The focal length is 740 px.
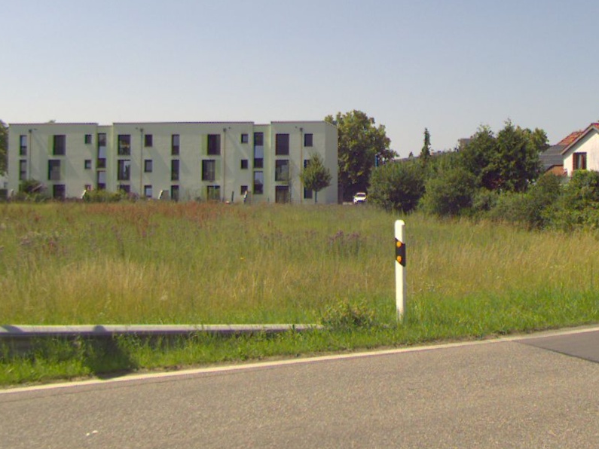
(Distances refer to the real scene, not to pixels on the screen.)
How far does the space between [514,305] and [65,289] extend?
7.11m

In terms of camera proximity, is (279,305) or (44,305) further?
(279,305)

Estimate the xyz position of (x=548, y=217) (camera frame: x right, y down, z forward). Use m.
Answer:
(13.38, -0.38, 39.15)

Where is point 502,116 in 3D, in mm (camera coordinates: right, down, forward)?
(14120, -7184, 50150)

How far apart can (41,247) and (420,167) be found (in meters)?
39.5

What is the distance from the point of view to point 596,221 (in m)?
30.4

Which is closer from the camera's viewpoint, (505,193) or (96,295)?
(96,295)

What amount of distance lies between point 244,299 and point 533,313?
6066 millimetres

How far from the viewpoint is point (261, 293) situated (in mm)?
14630

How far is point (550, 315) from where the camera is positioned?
848 cm

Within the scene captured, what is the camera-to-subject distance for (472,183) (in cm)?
4832

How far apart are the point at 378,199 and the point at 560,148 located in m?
14.7

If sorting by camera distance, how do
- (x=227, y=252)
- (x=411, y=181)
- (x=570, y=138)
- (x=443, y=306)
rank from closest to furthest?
1. (x=443, y=306)
2. (x=227, y=252)
3. (x=570, y=138)
4. (x=411, y=181)

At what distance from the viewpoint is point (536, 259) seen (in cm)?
1755

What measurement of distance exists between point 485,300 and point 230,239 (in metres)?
16.5

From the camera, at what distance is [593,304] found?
895cm

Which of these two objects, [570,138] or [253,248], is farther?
[570,138]

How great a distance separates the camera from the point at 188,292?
14.3m

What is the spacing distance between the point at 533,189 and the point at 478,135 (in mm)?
10058

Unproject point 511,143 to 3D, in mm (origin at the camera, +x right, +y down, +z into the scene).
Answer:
(14339, -5269, 49009)

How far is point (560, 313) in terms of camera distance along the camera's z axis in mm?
8551

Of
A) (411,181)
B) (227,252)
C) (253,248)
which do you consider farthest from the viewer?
(411,181)

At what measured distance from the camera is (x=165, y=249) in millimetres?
22021
